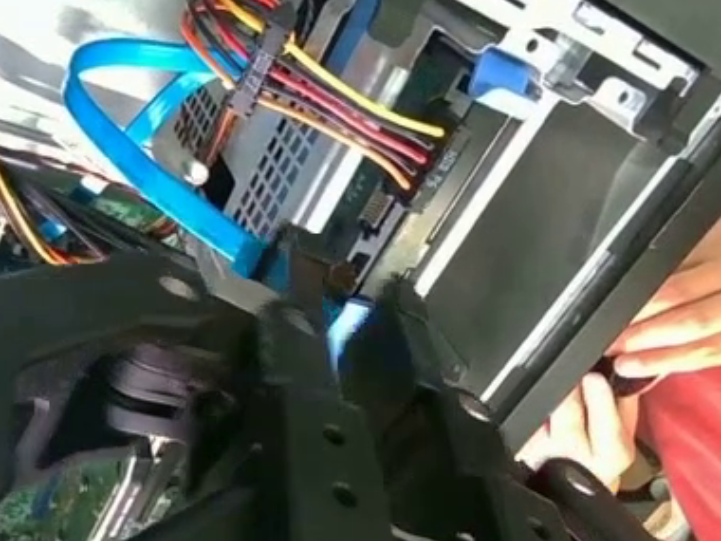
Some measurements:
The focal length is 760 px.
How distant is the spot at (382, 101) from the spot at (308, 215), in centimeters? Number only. 3.7
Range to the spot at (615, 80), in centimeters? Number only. 20.3
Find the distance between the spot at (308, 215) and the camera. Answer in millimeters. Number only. 207
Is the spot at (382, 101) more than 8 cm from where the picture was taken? Yes
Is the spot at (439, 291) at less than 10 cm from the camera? No
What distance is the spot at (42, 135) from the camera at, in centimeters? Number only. 30.5
